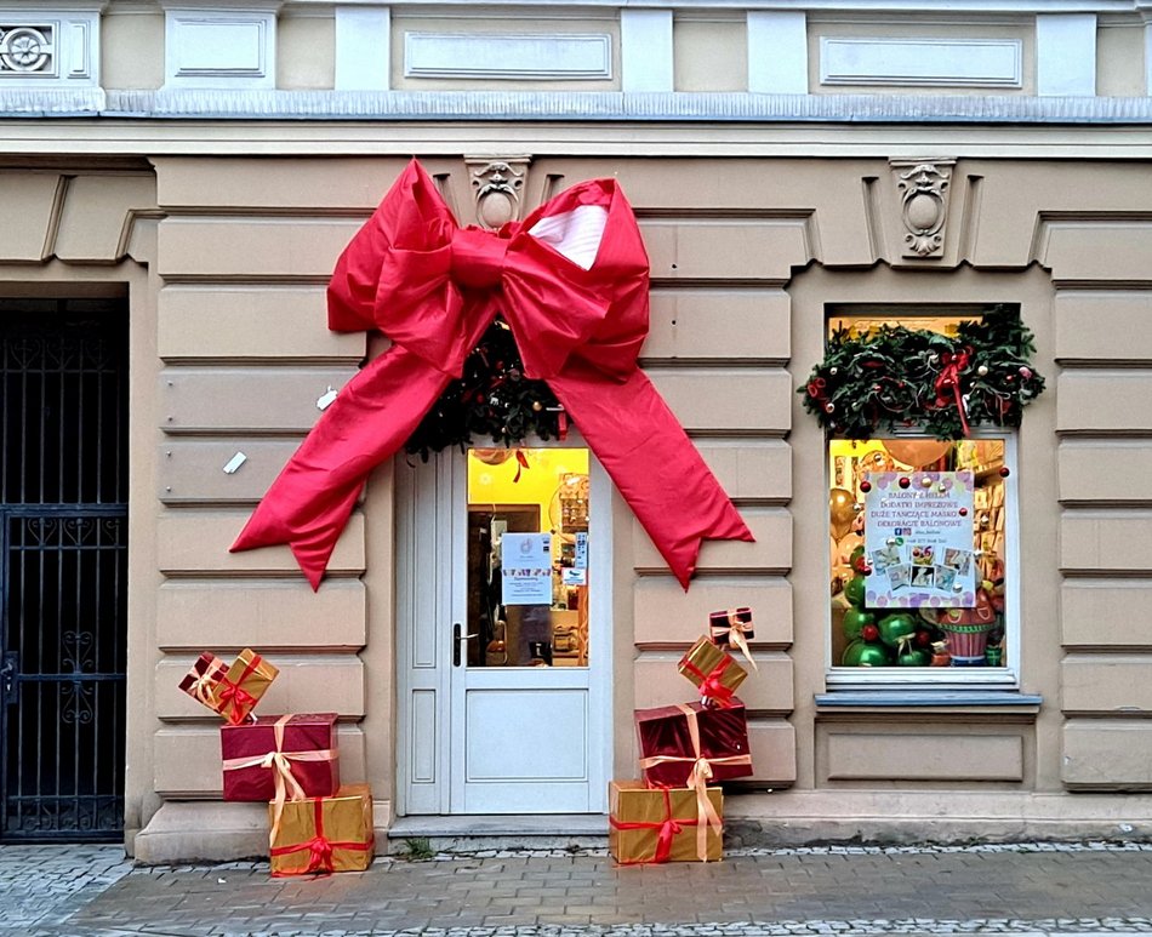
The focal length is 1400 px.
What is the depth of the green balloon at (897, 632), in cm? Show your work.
Opposite edges: (877, 624), (917, 624)
True size: about 23.5 cm
Size in the image = 917 - 877 = 40 px
Distance = focal length * true size / size in the image = 1400 * 23.5 / 40 = 822.5 cm
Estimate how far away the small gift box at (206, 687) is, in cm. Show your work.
Opposite edges: (179, 682), (221, 711)
True size: about 27.0 cm
Size in the image = sqrt((221 - 179)^2 + (711 - 682)^2) = 51 px
Distance = focal length * true size / size in the image = 1400 * 27.0 / 51 = 741.2 cm
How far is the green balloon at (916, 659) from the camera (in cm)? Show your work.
Opposite edges: (896, 660), (931, 659)
True size: about 20.6 cm
Size in the image = sqrt((931 - 896)^2 + (660 - 659)^2) = 35 px
Distance = focal length * true size / size in the image = 1400 * 20.6 / 35 = 824.0 cm
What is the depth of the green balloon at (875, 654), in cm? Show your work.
Opposite edges: (855, 660), (891, 660)
True size: about 20.7 cm
Size in the image = 891 - 855 = 36 px
Distance = focal length * true size / size in the image = 1400 * 20.7 / 36 = 805.0 cm
